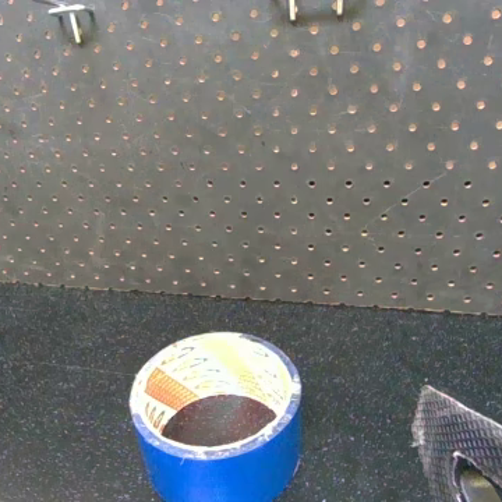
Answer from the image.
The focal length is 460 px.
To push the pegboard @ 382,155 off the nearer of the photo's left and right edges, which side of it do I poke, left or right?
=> left
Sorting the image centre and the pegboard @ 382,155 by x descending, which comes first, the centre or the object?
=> the object
